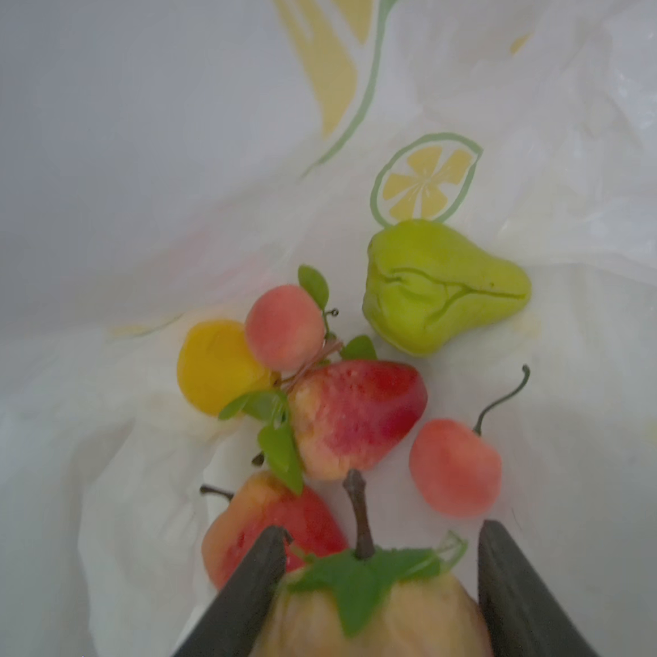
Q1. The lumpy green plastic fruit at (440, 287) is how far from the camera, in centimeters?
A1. 17.5 centimeters

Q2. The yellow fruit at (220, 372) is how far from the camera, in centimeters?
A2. 18.6 centimeters

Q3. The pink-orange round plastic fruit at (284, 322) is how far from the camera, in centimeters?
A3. 16.4 centimeters

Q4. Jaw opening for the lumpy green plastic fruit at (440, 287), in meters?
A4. 0.069 meters

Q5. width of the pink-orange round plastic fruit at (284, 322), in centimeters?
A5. 3.5 centimeters

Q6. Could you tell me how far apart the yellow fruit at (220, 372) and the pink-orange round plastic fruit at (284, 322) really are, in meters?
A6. 0.047 meters

